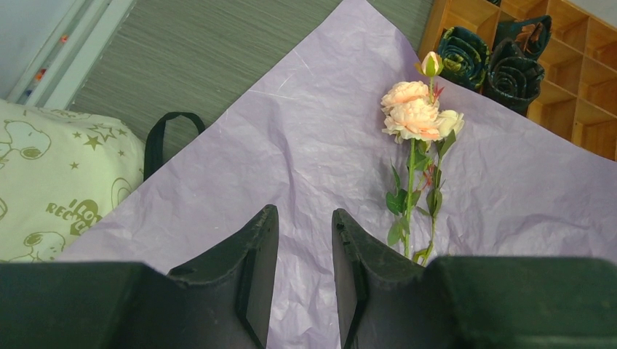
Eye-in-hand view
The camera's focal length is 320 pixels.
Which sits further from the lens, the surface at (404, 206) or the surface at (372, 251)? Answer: surface at (404, 206)
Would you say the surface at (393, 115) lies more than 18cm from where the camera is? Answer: yes
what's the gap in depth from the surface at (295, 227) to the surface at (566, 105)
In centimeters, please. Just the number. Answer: 12.6
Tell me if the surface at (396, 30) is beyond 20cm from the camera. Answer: yes
